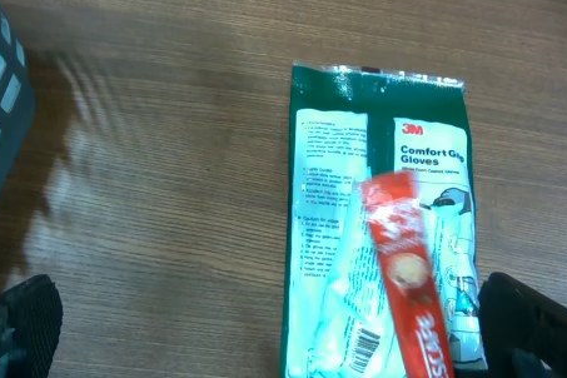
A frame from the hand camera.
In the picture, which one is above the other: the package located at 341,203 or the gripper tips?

the package located at 341,203

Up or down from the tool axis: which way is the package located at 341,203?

down

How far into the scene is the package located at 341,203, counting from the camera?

265 millimetres

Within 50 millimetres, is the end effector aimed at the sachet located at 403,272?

no

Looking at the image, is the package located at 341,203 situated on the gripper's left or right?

right

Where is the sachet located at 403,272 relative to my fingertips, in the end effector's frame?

71 millimetres right; 82 millimetres down; 99 millimetres forward

